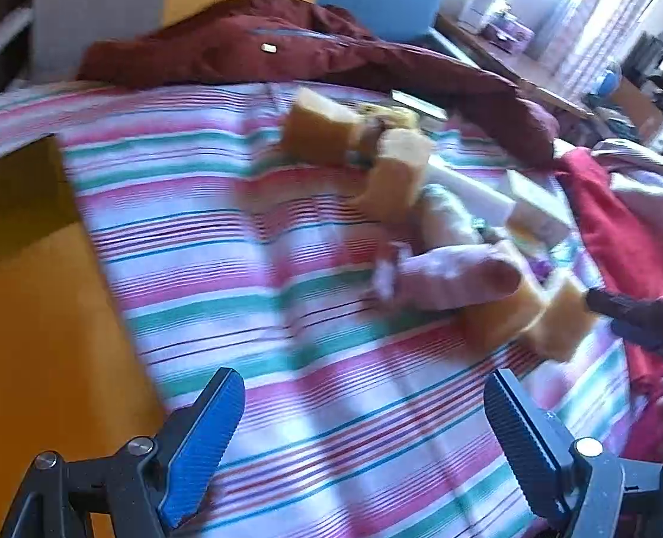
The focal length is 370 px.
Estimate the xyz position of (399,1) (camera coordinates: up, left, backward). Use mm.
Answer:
(763, -175, -819)

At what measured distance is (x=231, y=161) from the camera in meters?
0.319

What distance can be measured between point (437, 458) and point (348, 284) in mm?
140

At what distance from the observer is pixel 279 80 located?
0.411 meters

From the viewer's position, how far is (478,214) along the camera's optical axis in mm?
316

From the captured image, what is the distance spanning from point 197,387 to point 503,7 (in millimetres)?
1696

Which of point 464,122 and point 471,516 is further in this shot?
point 464,122

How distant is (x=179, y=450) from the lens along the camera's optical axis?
73mm

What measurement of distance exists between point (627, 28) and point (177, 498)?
2.088m

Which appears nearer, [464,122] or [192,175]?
[192,175]

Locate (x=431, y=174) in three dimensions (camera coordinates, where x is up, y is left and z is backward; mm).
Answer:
(88, -92, -322)

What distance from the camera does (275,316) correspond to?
24.8 cm

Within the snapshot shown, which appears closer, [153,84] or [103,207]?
[103,207]

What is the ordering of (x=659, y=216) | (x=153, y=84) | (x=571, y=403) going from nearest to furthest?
1. (x=571, y=403)
2. (x=153, y=84)
3. (x=659, y=216)

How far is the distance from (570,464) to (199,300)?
0.222 m

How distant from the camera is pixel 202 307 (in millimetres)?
228

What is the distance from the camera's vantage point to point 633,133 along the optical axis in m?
1.432

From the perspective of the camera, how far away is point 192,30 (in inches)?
12.05

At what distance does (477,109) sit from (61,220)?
1.900 ft

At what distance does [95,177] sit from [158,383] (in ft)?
0.618

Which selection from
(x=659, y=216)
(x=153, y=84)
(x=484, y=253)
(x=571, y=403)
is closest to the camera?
(x=484, y=253)

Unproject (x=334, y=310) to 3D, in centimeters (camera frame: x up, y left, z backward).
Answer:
(-2.9, -0.2, -25.5)

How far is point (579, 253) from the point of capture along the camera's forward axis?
0.397m
